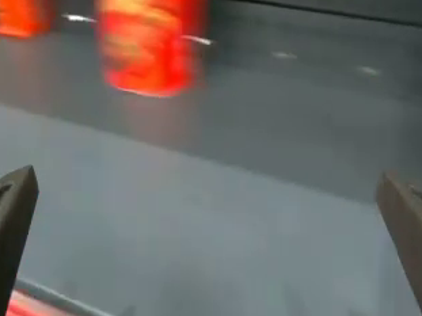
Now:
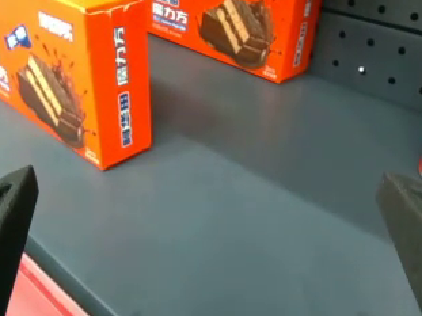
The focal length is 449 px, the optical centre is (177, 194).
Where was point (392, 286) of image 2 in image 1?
[69, 150]
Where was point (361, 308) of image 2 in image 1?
[39, 167]
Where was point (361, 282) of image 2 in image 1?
[45, 152]
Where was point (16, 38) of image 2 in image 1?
out of view
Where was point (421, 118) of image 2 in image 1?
hidden
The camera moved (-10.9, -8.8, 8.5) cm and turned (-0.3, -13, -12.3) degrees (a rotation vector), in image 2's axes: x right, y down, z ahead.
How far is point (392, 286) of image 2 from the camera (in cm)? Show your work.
Same point in image 1: (69, 150)
Lens distortion: small
With the camera's turn undone = (69, 150) rotated by (0.3, 13, 12.3) degrees = (184, 138)
Shift in x = 184 − 392 = -208 px
Pixels from centre = 184 − 177 = 7 px
Depth = (focal length × move right − pixels from centre × move ahead) ÷ shift = (449 × (-10.9) − 7 × 8.5) ÷ (-208) = (-4894.1 − 59.5) ÷ (-208) = -4953.6 ÷ (-208) = 23.8 cm
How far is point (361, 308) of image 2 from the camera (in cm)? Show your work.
Same point in image 1: (39, 167)
Lens distortion: small
With the camera's turn undone = (39, 167) rotated by (0.3, 13, 12.3) degrees = (153, 149)
Shift in x = 153 − 361 = -208 px
Pixels from centre = 153 − 177 = -24 px
Depth = (focal length × move right − pixels from centre × move ahead) ÷ shift = (449 × (-10.9) − (-24) × 8.5) ÷ (-208) = (-4894.1 − (-204)) ÷ (-208) = -4690.1 ÷ (-208) = 22.5 cm
